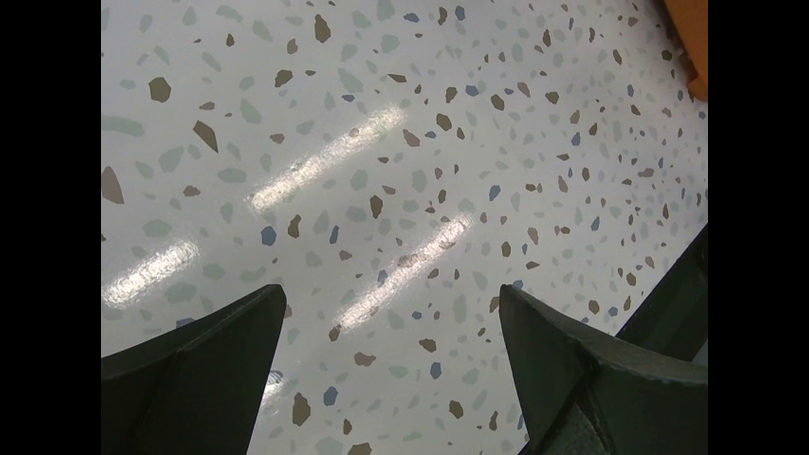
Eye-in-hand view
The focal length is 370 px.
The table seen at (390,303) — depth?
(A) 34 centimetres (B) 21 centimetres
A
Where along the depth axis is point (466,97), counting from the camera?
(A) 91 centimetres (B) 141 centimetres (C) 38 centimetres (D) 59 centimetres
C
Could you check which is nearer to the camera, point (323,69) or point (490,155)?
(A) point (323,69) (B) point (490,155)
A
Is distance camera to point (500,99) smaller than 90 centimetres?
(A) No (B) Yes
B
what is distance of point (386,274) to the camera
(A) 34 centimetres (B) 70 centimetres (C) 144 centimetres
A
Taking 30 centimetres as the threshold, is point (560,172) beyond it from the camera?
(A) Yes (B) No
A
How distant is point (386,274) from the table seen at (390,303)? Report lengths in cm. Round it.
3 centimetres
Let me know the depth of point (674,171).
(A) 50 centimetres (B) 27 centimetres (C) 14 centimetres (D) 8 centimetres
A
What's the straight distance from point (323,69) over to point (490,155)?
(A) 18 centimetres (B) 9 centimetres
A
